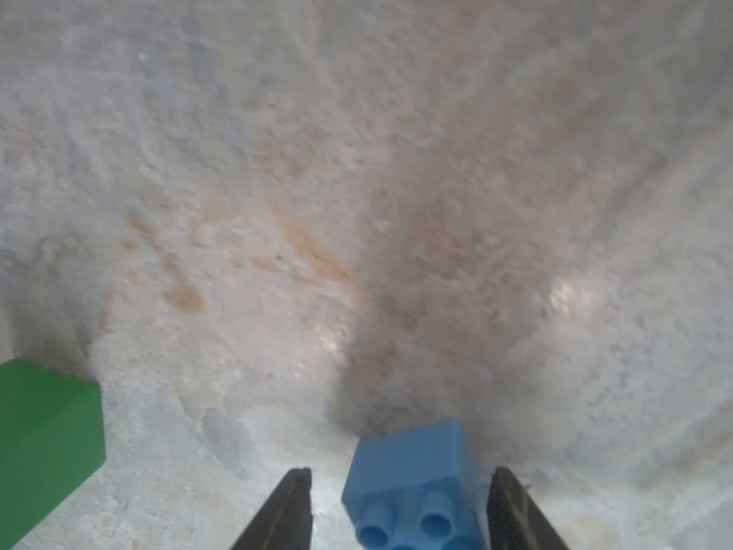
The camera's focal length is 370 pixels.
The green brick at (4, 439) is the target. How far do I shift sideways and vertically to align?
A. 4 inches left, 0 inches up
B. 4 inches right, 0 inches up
A
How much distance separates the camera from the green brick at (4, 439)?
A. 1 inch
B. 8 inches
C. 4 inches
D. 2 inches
C
